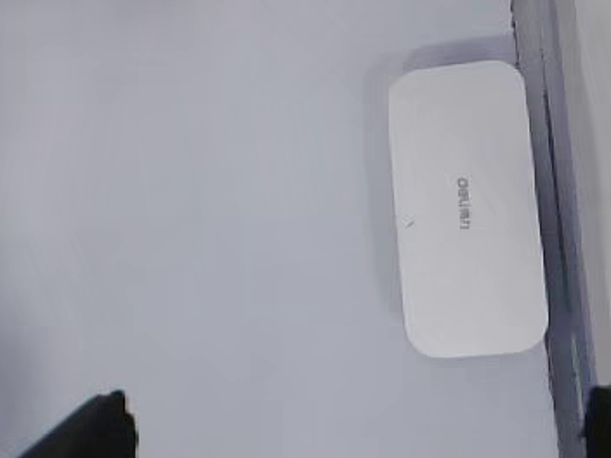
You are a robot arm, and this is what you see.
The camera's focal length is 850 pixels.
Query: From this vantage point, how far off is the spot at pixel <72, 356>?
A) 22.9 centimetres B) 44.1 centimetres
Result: B
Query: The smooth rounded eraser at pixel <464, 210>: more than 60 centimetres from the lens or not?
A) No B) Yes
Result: A
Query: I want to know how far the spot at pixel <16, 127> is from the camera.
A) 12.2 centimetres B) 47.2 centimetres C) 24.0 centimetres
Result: B
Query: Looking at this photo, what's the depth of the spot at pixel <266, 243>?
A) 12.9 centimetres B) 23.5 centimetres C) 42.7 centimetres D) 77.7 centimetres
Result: C
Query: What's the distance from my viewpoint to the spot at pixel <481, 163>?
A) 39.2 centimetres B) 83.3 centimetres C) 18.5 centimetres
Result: A
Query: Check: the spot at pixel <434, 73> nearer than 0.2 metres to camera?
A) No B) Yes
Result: A
